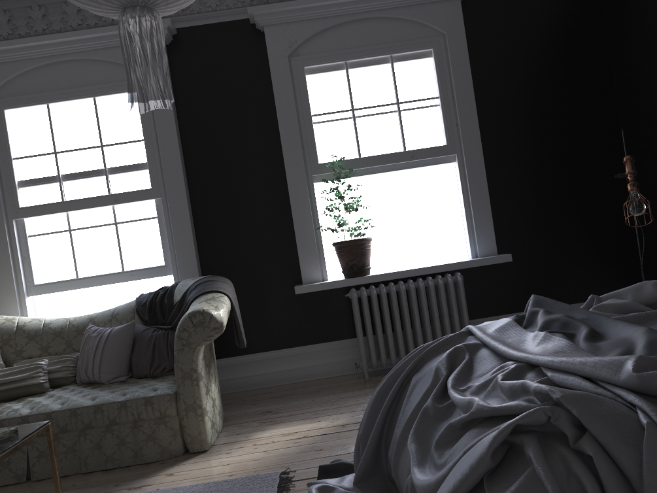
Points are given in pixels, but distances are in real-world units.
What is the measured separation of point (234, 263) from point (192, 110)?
1.48m

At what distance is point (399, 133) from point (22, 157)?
3481 millimetres

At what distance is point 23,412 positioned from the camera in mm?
3843

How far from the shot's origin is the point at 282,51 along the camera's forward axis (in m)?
5.37

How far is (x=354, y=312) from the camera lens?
5.14 m

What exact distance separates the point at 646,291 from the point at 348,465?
171 centimetres

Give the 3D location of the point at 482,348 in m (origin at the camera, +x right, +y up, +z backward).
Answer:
(0.68, -0.45, -2.55)

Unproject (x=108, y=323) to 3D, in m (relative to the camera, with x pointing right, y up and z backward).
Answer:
(-1.82, -0.64, -4.77)

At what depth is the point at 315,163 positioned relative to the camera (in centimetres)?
540

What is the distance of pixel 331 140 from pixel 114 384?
2.83 m

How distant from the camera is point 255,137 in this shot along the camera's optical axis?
5.50 meters

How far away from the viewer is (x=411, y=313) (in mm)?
5332

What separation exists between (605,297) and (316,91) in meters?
3.39

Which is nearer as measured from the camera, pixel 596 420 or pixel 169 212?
pixel 596 420

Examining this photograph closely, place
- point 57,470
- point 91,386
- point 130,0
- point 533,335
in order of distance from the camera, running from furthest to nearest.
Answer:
point 91,386, point 57,470, point 533,335, point 130,0

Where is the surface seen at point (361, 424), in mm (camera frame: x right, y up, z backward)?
(169, -904, -2923)

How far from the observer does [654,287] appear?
2.76 meters

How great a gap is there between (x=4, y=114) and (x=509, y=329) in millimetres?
4896

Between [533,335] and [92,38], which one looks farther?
[92,38]

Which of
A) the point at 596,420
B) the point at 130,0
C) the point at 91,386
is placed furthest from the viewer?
the point at 91,386

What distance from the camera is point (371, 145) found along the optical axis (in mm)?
5443

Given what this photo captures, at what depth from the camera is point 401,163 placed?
5.48 metres

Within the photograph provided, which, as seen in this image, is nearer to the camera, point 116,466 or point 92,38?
point 116,466
